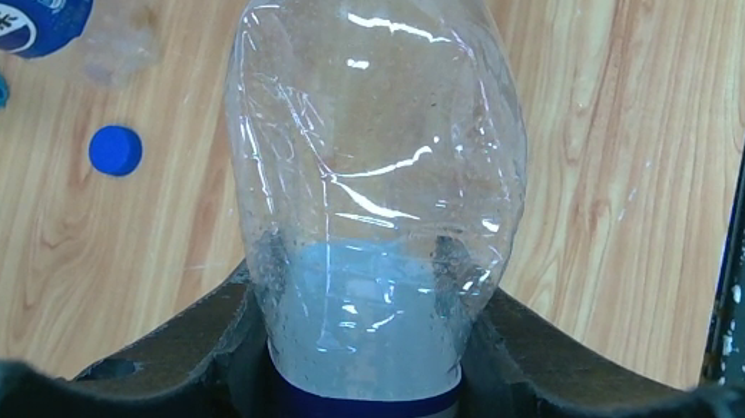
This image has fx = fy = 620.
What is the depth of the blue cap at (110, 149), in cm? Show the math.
Actual size ≈ 3.2 cm
Opposite edges: (89, 145), (141, 155)
Size in the image = √((141 - 89)² + (155 - 145)²) = 53 px
Distance = focal length × actual size / size in the image = 620 × 3.2 / 53 = 37.4 cm
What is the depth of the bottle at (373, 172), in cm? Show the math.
Actual size ≈ 4.6 cm
Opposite edges: (237, 189), (526, 154)
Size in the image = √((526 - 237)² + (189 - 154)²) = 291 px
Distance = focal length × actual size / size in the image = 620 × 4.6 / 291 = 9.8 cm
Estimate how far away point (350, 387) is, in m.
0.090
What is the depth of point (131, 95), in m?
0.381
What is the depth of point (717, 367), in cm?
27.8
